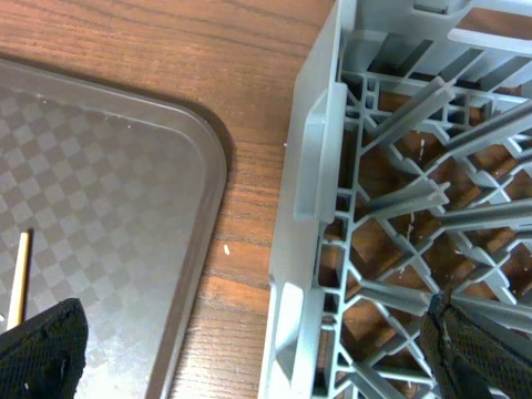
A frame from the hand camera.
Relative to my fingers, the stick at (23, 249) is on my left.
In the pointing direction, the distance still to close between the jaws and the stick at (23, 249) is 13.3 cm.
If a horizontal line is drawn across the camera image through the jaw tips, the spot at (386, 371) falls below it.
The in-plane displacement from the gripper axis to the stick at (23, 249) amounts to 15.3 cm left and 6.2 cm down.
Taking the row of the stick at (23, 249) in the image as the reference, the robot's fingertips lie below it.
